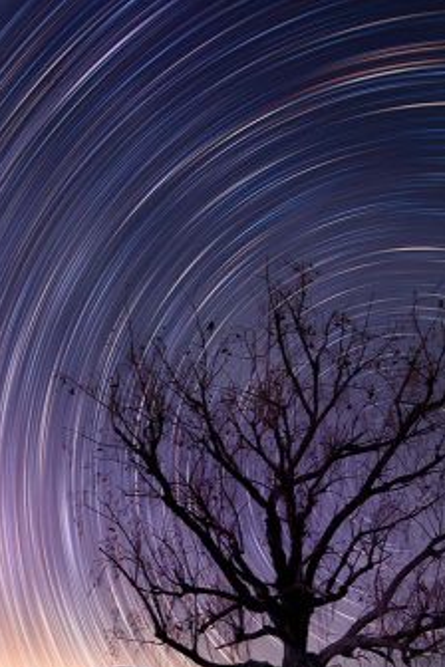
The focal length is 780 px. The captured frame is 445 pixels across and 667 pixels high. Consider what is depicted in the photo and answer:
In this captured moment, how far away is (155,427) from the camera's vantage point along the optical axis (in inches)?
652

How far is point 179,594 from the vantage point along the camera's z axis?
616 inches

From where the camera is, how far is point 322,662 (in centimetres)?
1540

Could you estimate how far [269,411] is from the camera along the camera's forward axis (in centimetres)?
1664

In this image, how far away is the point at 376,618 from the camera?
15.5m

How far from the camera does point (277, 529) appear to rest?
16.2 meters

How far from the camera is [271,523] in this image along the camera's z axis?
16187mm

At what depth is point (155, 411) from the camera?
16.6 meters

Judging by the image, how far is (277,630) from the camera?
15652mm
